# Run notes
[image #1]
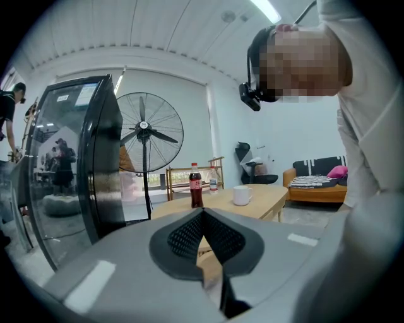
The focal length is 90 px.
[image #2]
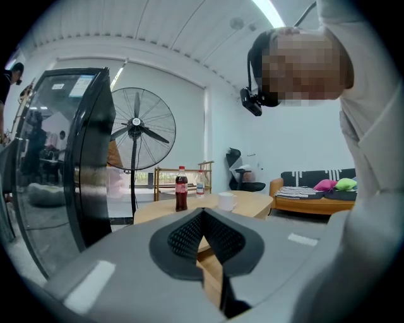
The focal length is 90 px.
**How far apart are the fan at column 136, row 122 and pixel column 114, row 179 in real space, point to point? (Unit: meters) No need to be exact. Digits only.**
0.61

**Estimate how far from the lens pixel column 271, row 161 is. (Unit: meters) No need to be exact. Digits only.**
1.70

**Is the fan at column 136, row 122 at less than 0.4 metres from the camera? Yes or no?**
no

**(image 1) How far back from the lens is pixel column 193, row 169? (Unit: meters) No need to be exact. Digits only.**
0.46

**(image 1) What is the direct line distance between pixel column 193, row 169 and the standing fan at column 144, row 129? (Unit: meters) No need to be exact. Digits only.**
0.57

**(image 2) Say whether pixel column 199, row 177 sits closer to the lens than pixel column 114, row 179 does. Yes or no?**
no

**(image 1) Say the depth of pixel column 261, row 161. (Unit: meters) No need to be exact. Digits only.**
1.39

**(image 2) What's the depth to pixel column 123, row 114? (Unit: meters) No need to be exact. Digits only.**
0.62

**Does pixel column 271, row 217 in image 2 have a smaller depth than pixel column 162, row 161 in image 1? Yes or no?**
no

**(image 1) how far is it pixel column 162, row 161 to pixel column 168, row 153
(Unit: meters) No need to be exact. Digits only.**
0.08

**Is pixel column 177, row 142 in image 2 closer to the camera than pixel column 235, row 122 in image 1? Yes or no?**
yes

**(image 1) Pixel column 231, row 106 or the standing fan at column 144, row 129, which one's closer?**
standing fan at column 144, row 129

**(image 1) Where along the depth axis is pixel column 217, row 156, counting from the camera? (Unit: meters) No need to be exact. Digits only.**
1.65

